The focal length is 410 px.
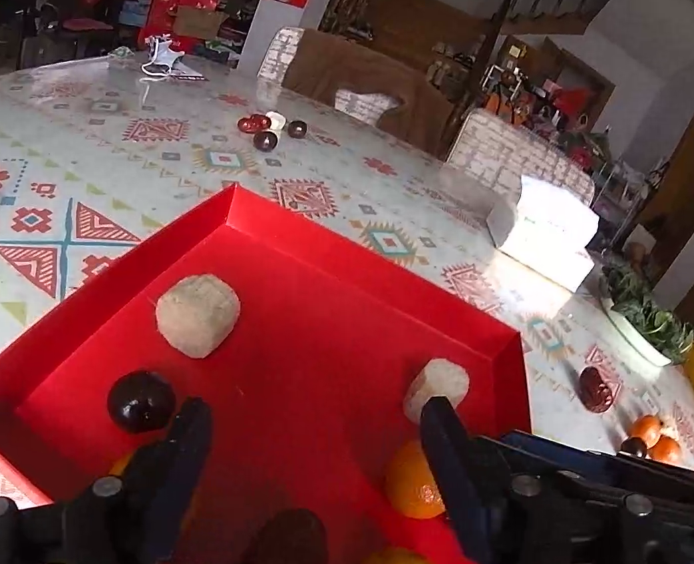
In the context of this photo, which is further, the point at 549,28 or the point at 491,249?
the point at 549,28

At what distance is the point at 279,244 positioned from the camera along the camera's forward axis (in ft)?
0.953

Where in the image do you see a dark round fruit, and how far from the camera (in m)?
(142, 401), 0.140 m

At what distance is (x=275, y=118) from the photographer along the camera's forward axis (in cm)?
50.5

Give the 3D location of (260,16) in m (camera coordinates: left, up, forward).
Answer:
(0.521, 1.712, 2.195)

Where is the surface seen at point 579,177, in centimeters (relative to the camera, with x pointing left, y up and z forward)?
(-61.2, 27.5, 92.3)

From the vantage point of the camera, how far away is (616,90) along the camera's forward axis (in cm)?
370.6

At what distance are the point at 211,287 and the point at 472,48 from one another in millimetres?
4265

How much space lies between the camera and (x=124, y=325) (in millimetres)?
187

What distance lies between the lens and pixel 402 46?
342.5 centimetres

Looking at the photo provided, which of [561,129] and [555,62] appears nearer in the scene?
[561,129]

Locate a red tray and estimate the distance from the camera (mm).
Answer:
(251, 220), 287 mm

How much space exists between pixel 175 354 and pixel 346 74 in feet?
2.876

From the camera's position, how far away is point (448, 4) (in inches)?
157.08

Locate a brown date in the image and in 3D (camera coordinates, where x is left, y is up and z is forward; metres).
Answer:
(284, 557), at (0.020, -0.092, 0.114)

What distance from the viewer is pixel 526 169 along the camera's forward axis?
36.60 inches

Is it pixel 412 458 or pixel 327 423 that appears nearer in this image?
pixel 412 458

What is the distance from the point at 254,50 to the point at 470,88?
5.006ft

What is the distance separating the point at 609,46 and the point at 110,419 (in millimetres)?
5437

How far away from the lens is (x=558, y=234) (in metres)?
0.473
